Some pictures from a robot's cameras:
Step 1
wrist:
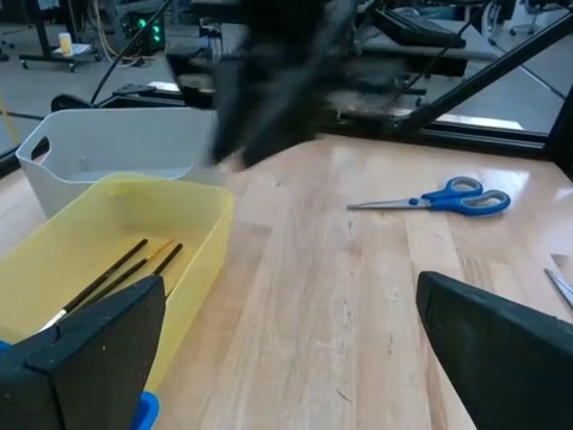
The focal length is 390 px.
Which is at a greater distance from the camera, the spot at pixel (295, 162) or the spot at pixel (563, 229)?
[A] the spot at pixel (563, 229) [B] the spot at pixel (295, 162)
B
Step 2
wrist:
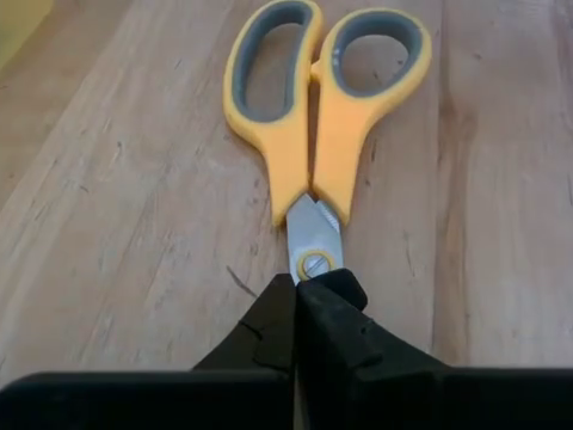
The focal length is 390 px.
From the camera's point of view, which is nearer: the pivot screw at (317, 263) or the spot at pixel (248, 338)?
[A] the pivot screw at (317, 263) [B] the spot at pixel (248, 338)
B
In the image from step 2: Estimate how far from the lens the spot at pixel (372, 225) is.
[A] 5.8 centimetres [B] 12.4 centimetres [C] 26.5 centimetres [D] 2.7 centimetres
B
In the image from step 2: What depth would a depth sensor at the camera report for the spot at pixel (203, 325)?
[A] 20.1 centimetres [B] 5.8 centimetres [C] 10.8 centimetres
C
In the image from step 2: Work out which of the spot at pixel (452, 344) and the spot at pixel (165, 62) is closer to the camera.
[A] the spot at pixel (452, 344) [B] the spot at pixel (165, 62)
A
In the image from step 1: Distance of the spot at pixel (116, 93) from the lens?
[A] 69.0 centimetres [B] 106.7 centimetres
A
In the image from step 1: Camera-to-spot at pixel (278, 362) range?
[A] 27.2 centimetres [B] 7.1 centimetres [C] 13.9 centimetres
A
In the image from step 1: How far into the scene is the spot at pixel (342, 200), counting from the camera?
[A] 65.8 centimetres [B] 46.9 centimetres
B
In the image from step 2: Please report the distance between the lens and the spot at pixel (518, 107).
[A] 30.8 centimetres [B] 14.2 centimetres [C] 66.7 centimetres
B
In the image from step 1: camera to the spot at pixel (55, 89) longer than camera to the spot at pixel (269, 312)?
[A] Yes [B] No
A
